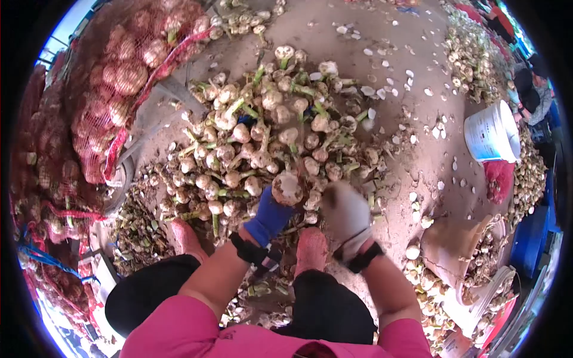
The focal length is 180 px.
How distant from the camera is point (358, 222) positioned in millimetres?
322

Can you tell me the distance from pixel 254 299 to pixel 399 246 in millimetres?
550

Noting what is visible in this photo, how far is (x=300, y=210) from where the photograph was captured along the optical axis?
572 mm

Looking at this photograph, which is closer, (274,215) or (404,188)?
(274,215)

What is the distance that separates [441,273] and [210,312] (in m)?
0.61

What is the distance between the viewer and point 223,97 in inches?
17.31

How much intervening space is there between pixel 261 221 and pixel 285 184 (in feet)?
0.28

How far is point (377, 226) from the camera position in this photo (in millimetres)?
547

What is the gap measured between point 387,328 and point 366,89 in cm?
66.9

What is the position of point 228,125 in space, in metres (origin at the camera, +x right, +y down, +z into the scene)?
(-0.167, -0.166, 0.471)

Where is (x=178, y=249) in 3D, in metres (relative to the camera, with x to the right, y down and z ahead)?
(-0.427, 0.245, 0.587)

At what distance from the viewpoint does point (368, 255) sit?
29.6 centimetres

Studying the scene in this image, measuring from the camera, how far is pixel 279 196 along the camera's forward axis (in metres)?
0.32

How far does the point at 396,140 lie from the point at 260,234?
21.07 inches

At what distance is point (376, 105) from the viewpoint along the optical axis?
0.54 meters

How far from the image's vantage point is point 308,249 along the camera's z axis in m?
0.51

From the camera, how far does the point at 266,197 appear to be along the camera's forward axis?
0.35 m

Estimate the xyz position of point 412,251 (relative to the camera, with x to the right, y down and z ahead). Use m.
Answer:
(0.430, 0.230, 0.502)

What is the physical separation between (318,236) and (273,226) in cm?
23.0
